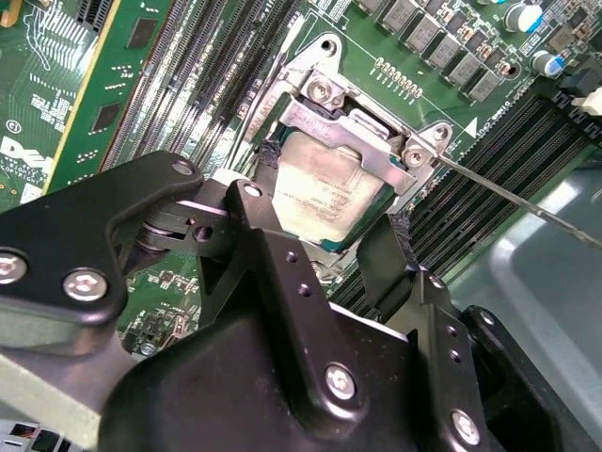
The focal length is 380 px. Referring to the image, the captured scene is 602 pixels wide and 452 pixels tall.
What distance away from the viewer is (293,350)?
0.06 meters

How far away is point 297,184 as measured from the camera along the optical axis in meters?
0.15

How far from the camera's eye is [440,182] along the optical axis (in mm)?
160

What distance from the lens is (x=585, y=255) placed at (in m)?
0.15

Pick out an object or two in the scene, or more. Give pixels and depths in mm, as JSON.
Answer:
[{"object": "cpu", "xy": [315, 202], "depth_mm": 153}, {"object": "cover", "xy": [372, 151], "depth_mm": 142}, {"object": "thin lever", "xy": [508, 193], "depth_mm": 116}]

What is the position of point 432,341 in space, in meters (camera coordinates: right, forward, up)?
(0.031, 0.086, -0.027)

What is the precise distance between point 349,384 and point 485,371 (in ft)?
0.20

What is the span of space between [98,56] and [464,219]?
154mm

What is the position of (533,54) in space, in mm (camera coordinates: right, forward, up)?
(85, 133, 61)

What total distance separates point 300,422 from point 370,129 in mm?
108

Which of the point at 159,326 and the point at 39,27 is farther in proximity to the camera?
the point at 159,326

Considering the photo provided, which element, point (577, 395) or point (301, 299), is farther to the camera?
point (577, 395)

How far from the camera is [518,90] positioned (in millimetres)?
140

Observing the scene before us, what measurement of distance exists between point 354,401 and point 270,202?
63 mm

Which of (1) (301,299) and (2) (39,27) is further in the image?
(2) (39,27)

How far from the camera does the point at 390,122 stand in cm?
14.1

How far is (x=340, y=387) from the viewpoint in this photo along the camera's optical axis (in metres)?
0.06

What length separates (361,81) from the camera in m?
0.14
